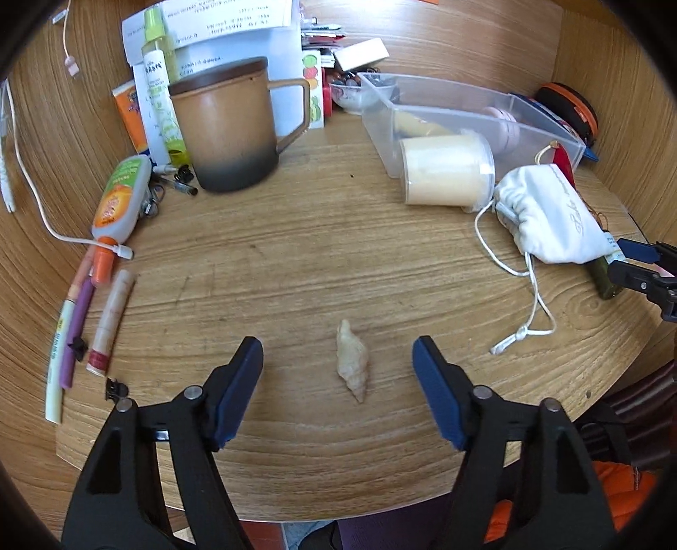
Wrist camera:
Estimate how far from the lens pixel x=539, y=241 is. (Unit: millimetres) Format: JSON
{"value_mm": 144}
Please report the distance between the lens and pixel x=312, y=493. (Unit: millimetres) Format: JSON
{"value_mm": 87}
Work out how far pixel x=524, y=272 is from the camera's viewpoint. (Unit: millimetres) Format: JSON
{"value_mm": 159}
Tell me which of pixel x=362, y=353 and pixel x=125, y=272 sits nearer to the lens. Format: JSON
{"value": "pixel x=362, y=353"}
